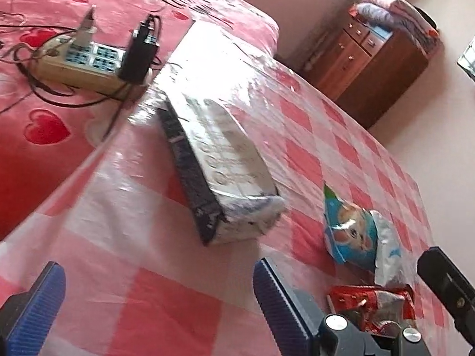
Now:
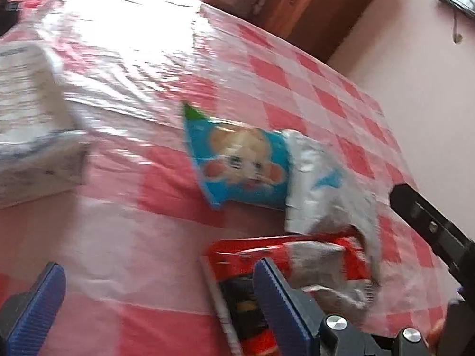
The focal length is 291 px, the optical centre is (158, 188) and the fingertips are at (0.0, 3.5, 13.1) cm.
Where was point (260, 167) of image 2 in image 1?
[362, 238]
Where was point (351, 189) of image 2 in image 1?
[405, 259]
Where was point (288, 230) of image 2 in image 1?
[375, 282]
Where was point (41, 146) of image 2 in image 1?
[261, 205]
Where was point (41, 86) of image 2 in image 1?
[238, 147]
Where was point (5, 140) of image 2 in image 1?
[231, 192]
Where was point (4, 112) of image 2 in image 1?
[218, 164]
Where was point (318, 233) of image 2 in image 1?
[390, 287]
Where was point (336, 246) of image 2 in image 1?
[399, 296]
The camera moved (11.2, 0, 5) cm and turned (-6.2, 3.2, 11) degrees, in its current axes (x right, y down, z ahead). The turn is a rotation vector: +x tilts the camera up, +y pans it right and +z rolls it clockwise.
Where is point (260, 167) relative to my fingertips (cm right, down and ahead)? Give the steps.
Match in image 1: (362, 238)
Lens distortion: too large to triangulate
Estimated depth ~ 17.8 cm
Right of the camera ~ 6.5 cm
Down from the camera ~ -1.3 cm
Offset = (right, down, depth) - fingertips = (6.5, -1.3, 17.8) - (0.0, 3.5, 13.1) = (6.5, -4.8, 4.7) cm
Would the fingertips close on that exact spot? no
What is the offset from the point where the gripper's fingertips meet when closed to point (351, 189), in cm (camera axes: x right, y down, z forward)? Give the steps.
Match in image 1: (405, 259)
Lens distortion: too large to triangulate
Estimated depth ~ 20.3 cm
Right of the camera ~ 16.0 cm
Down from the camera ~ 0.1 cm
Offset = (right, down, depth) - fingertips = (16.0, 0.1, 20.3) - (0.0, 3.5, 13.1) = (16.0, -3.4, 7.2) cm
Would the fingertips close on that exact spot? no
